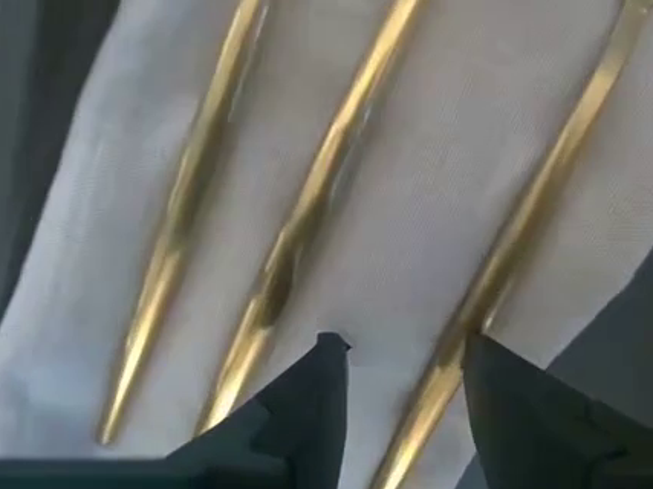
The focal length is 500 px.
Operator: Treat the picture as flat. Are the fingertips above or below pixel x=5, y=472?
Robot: Above
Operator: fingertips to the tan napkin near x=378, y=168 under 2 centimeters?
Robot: No
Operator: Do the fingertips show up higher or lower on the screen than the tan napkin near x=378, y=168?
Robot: Lower
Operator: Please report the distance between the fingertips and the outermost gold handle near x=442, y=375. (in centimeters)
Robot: 1.0 centimeters
